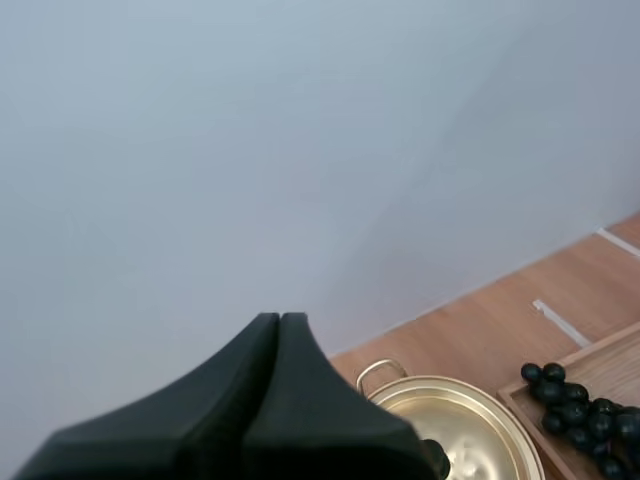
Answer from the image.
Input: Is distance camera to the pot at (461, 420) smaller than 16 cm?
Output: no
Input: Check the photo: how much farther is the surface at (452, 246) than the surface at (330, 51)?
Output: 17.8 cm
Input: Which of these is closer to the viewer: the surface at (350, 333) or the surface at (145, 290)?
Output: the surface at (145, 290)
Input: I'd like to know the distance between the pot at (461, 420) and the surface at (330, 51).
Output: 34.0 cm
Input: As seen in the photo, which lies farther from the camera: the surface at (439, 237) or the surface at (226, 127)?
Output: the surface at (439, 237)
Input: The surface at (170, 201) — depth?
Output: 33.4 cm
